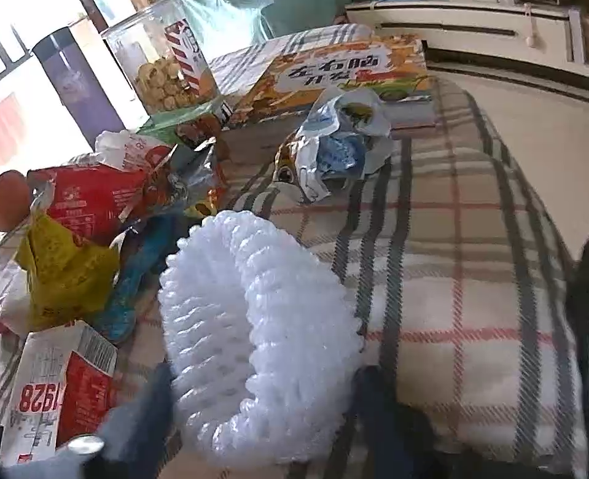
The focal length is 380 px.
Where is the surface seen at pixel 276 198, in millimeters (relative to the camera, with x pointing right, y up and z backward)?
(-10, 24, -220)

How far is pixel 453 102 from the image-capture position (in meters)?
0.26

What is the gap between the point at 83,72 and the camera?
0.43 meters

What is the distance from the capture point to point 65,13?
237.8cm

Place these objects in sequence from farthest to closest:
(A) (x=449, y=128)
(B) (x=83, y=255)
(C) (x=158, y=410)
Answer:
(A) (x=449, y=128), (B) (x=83, y=255), (C) (x=158, y=410)

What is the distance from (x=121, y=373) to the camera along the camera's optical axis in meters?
0.17

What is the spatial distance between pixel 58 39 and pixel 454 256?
1.793 ft

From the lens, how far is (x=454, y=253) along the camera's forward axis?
0.14 m

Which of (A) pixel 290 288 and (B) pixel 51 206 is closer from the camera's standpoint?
(A) pixel 290 288

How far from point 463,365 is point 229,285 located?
79 millimetres

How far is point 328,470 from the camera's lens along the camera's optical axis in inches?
4.12

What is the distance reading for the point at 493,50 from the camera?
1.25m

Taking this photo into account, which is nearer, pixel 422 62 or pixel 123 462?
pixel 123 462

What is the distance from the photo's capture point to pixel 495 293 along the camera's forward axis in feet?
0.40

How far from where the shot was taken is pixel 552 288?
0.12 metres

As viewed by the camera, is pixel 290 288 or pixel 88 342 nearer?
pixel 290 288

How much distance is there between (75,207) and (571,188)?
106.7 cm

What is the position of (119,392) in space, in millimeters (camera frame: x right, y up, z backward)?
(-83, -73, -157)

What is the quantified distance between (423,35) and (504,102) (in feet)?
1.75

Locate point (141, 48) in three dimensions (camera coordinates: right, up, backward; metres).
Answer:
(-0.162, 0.215, -0.356)

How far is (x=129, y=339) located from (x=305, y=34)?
1.742ft

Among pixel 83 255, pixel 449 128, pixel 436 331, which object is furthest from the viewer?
pixel 449 128

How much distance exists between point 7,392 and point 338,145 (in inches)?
10.04
